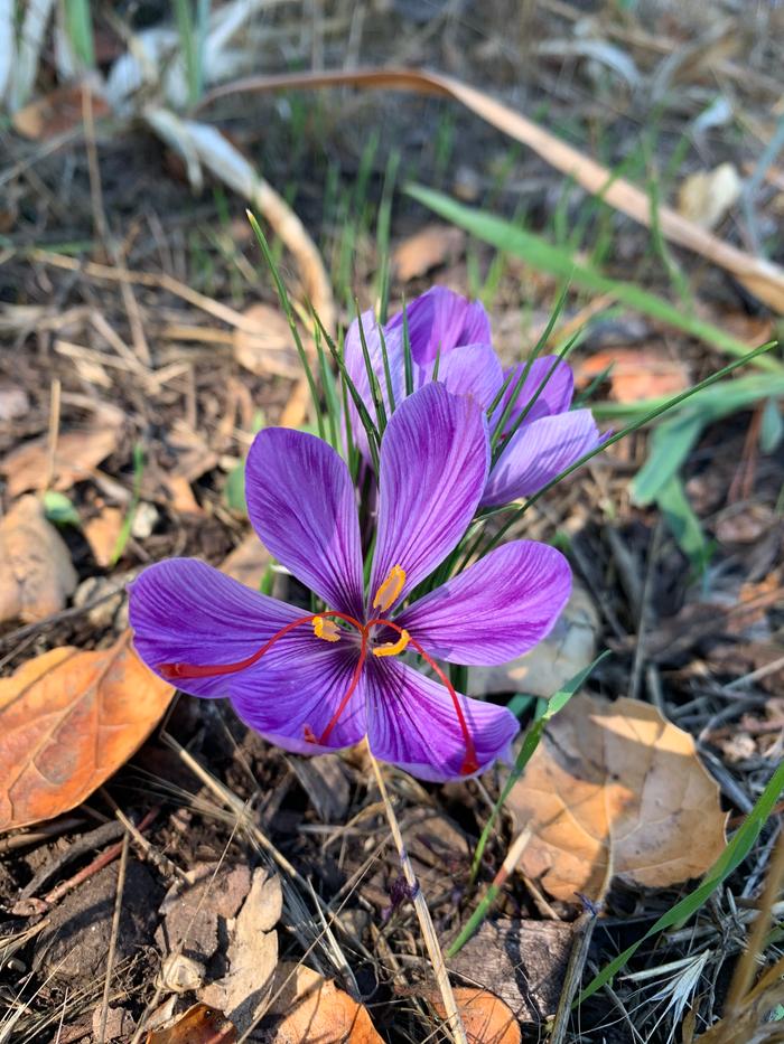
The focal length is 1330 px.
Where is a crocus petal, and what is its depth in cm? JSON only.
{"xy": [428, 482], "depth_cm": 28.5}
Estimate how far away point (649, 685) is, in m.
0.374
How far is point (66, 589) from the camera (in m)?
0.357
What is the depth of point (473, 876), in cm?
30.8
